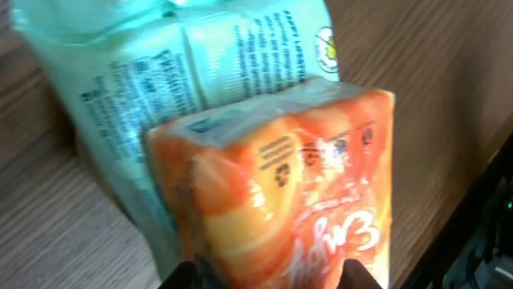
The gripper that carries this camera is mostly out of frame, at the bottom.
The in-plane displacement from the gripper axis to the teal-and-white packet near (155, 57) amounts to 2.3 cm left and 4.7 cm up.
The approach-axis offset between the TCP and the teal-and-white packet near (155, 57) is 2.1 cm.
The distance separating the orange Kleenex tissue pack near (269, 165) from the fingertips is 3.2 cm.
